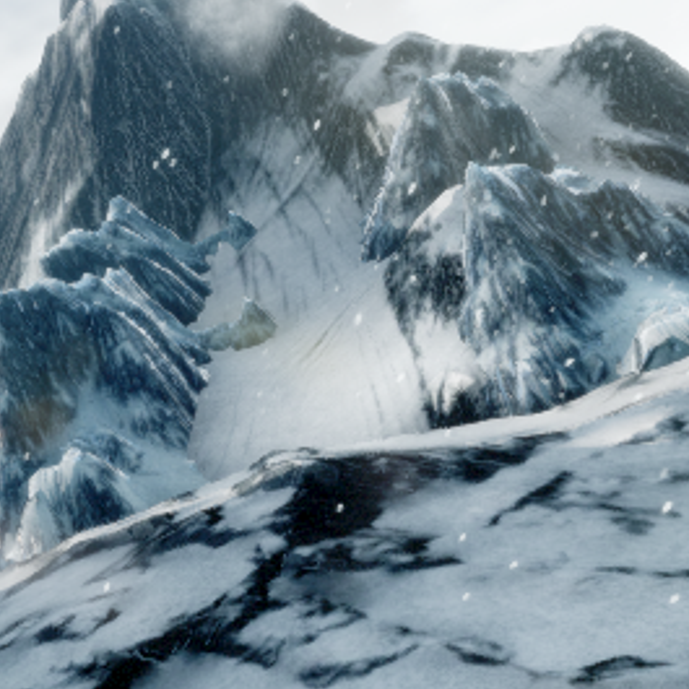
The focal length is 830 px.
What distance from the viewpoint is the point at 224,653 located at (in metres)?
8.37

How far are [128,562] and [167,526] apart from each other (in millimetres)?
1420

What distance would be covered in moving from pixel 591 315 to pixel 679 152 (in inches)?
524

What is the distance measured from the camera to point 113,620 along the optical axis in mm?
9683

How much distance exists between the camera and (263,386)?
80.7 feet

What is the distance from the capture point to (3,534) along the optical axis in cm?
2052

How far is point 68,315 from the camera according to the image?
1006 inches

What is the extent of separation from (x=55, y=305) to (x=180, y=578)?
676 inches

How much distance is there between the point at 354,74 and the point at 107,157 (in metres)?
12.2

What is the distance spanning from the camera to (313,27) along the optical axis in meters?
44.2

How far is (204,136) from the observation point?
42.0 metres

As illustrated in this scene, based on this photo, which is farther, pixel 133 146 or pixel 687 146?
pixel 133 146

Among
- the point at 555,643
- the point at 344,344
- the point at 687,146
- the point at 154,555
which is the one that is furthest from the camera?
the point at 687,146

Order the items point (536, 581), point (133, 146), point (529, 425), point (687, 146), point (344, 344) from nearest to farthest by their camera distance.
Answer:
1. point (536, 581)
2. point (529, 425)
3. point (344, 344)
4. point (687, 146)
5. point (133, 146)

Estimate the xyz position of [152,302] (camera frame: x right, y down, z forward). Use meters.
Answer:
(-7.26, -1.54, 30.68)

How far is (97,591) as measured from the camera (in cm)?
1131

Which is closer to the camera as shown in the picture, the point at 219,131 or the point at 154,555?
the point at 154,555

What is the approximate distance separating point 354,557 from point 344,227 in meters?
24.8

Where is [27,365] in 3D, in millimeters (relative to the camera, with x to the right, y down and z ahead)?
(-9679, 595, 24191)

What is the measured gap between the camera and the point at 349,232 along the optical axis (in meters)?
33.3

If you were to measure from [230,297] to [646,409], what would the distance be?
2109 cm

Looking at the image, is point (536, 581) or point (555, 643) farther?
point (536, 581)

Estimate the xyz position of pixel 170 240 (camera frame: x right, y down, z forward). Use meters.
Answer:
(-7.91, -4.59, 37.13)
